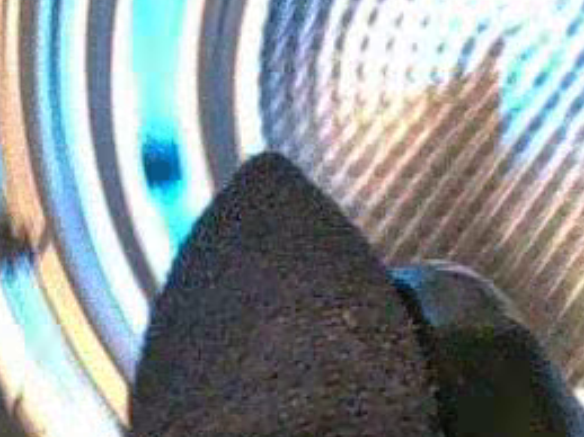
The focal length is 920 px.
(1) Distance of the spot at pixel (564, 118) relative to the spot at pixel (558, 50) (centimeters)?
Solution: 3
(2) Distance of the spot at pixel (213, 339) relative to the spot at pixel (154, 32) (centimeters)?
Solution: 43
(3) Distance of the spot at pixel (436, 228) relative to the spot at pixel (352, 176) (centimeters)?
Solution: 5
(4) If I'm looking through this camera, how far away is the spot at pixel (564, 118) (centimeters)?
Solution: 47
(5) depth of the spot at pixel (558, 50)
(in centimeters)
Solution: 47
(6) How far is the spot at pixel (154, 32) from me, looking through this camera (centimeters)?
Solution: 49
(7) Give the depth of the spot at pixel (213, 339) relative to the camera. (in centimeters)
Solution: 7
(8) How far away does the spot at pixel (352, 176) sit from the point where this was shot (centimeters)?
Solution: 50
